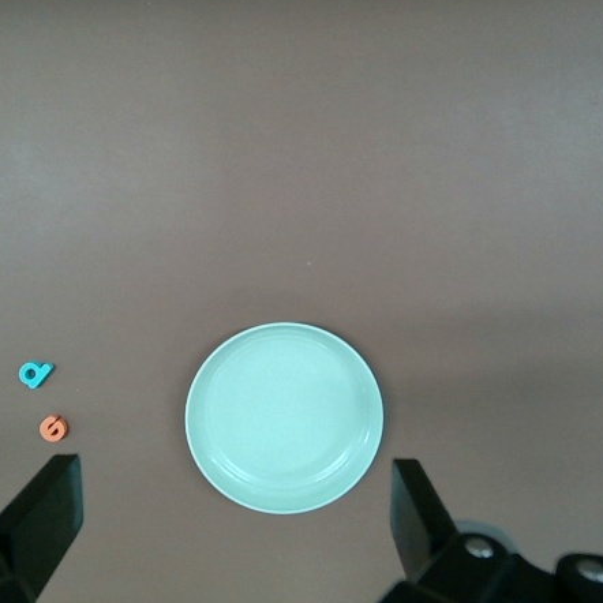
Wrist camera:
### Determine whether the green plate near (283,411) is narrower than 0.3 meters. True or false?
true

